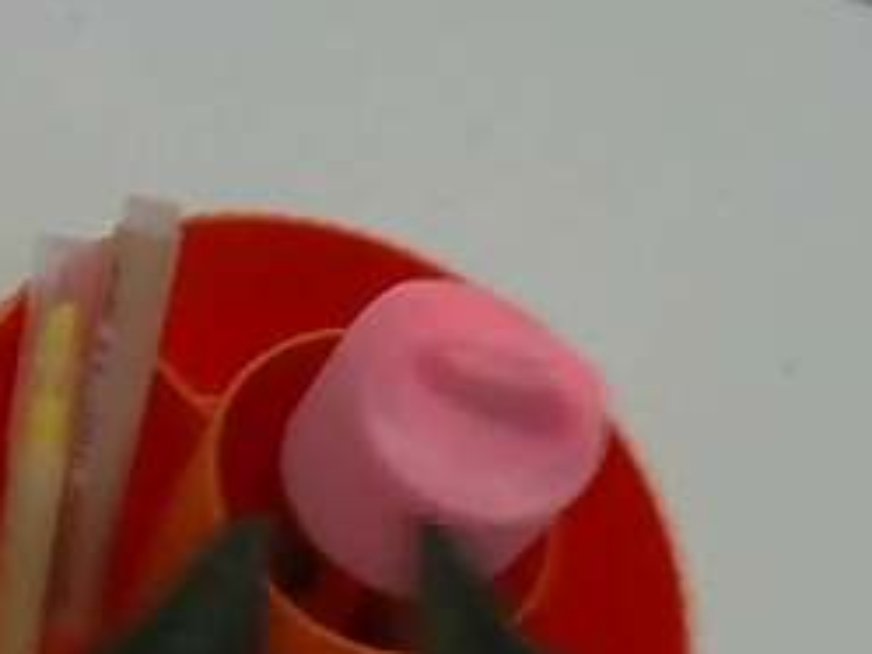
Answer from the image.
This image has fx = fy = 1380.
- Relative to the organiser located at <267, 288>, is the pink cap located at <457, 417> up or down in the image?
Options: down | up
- down
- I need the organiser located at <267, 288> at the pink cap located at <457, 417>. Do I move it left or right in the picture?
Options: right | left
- right
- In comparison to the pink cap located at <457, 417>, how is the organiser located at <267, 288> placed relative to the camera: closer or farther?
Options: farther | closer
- farther
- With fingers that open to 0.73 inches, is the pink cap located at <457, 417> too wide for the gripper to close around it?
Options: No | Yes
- Yes
